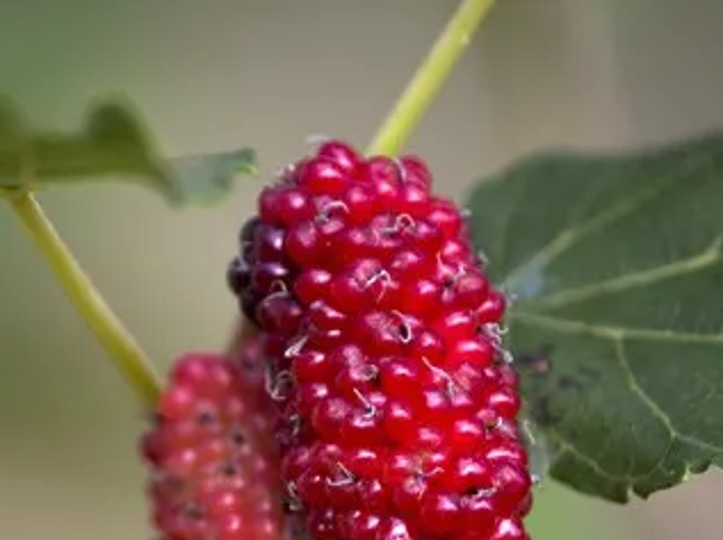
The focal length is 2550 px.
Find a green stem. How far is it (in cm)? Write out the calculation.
Location: (90, 301)
Endpoints: (14, 194), (156, 399)
Size in pixels = √((156 - 14)² + (399 - 194)²) = 249 px
True size ≈ 1.5 cm
Distance from the camera = focal length × true size / size in pixels = 2550 × 1.5 / 249 = 15.4 cm
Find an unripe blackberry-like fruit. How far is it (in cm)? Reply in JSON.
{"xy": [388, 374], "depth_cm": 13.5}
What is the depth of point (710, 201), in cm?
16.7
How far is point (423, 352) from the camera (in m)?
0.136
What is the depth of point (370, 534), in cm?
13.3
